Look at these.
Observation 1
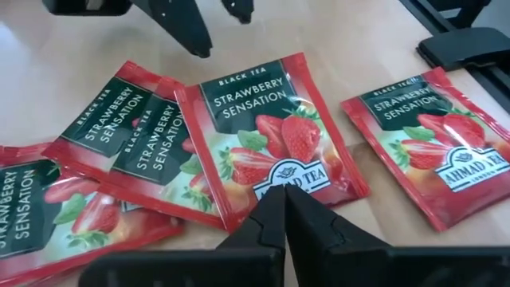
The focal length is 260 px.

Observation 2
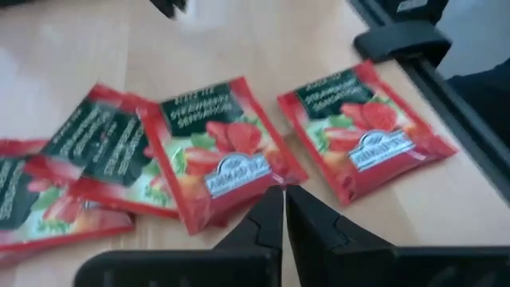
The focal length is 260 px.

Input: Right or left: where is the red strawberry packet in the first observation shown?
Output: Right.
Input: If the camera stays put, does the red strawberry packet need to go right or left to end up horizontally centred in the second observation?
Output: Left.
